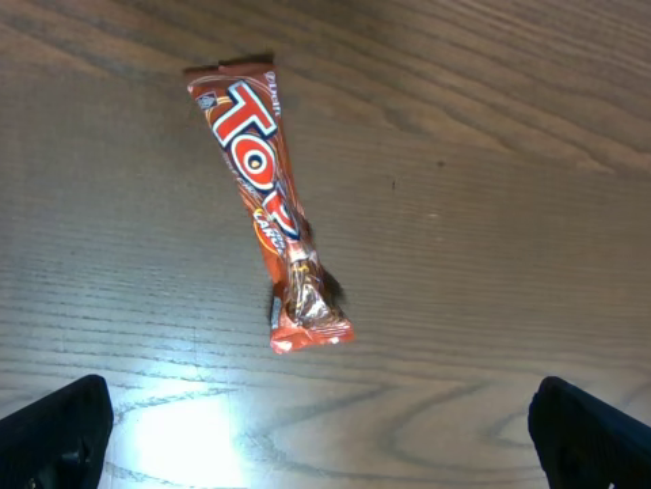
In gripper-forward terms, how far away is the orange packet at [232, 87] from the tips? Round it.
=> 18 cm
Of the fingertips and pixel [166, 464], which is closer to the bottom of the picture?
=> Pixel [166, 464]
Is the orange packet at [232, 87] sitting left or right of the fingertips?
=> Left
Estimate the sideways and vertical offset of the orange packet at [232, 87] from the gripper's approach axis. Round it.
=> Left by 5 cm, then up by 4 cm
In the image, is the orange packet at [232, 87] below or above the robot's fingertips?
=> Above
